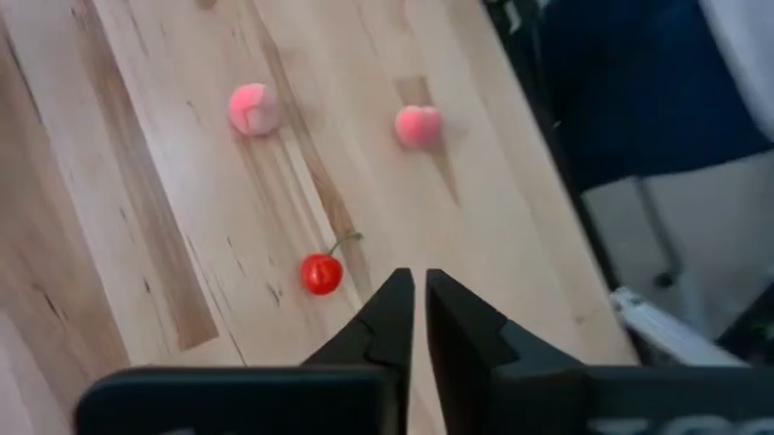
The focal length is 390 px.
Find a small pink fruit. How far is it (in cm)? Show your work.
Pixel: (254, 114)
Edge pixels: (253, 83), (253, 134)
Apparent size = 134 - 83 = 51 px
Actual size ≈ 3.0 cm
Distance = focal length · actual size / apparent size = 390 · 3.0 / 51 = 22.9 cm
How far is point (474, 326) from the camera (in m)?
0.071
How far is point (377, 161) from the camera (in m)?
0.292
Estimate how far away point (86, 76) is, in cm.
22.4
